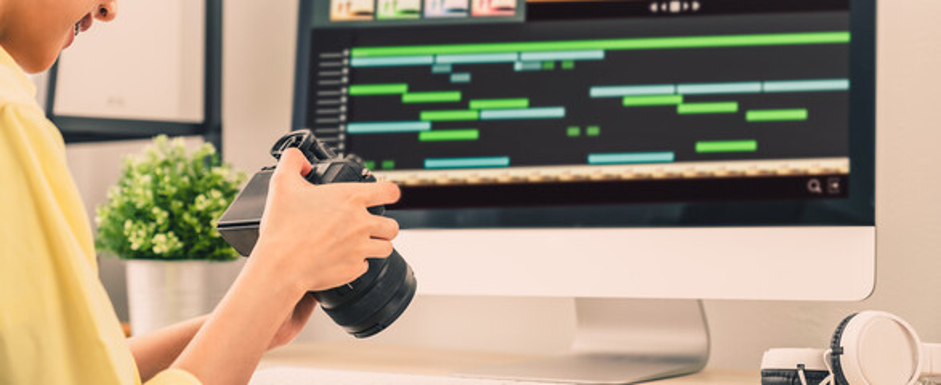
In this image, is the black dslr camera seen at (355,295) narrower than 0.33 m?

Yes.

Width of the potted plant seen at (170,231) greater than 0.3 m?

No.

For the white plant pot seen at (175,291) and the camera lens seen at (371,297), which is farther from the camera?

Probably the white plant pot.

